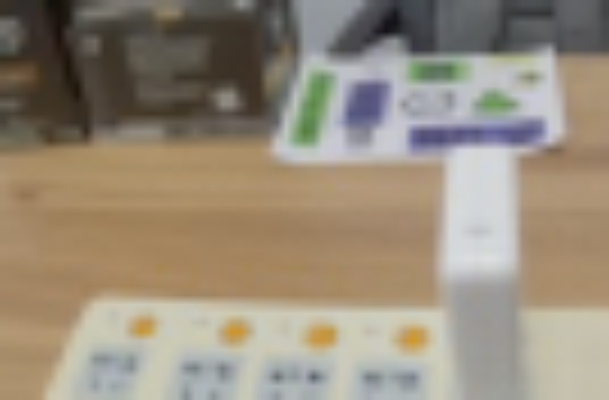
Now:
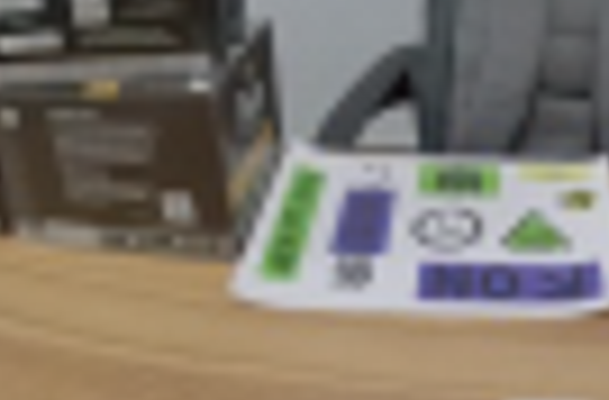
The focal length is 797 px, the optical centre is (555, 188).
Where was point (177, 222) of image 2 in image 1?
[226, 110]
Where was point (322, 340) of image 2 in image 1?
[340, 182]
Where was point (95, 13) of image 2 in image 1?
out of view
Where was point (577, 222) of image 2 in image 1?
[528, 93]
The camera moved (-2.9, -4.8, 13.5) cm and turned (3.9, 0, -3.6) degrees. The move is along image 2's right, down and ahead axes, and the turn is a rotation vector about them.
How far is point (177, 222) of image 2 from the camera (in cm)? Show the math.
Same point in image 1: (226, 110)
Lens distortion: too large to triangulate
Depth ≈ 36.7 cm
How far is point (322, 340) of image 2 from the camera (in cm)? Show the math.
Same point in image 1: (340, 182)
Lens distortion: too large to triangulate
Depth ≈ 34.4 cm
